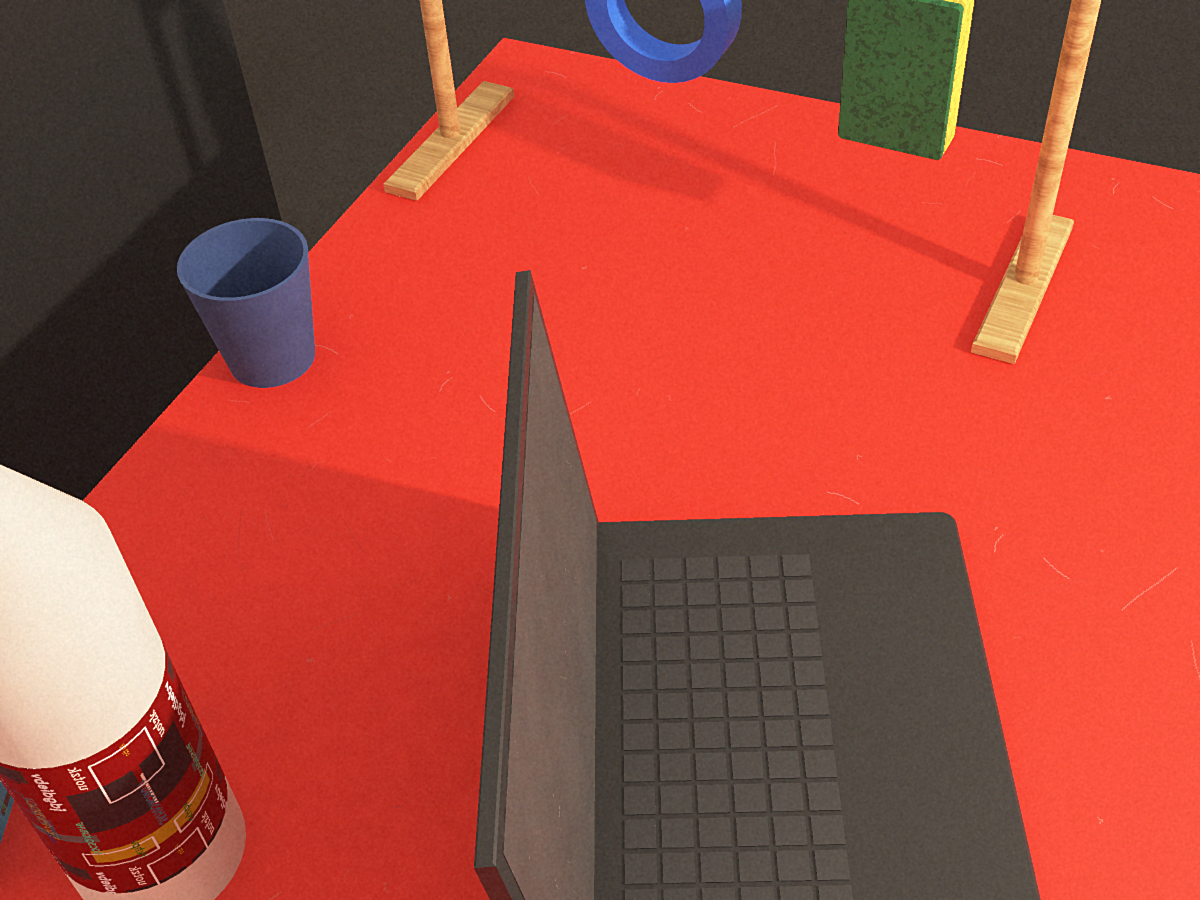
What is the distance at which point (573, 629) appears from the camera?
0.719 metres

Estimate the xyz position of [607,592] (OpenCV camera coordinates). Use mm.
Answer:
(4, 83, 824)

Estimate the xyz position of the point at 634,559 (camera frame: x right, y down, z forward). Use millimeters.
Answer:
(21, 65, 839)

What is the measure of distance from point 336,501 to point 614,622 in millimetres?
210

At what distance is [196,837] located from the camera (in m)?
0.681

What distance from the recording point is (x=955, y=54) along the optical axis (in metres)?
0.875

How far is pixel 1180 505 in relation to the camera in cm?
86.3

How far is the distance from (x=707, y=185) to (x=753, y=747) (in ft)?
1.695

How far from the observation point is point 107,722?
0.593 m

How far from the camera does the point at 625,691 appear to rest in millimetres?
777

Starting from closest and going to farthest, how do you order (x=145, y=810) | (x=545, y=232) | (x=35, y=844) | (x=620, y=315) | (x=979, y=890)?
(x=145, y=810)
(x=979, y=890)
(x=35, y=844)
(x=620, y=315)
(x=545, y=232)

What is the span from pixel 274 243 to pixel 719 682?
17.33 inches

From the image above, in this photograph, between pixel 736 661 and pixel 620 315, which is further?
pixel 620 315

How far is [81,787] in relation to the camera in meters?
0.610

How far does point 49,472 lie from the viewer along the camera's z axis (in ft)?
4.472

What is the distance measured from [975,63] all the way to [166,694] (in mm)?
2204
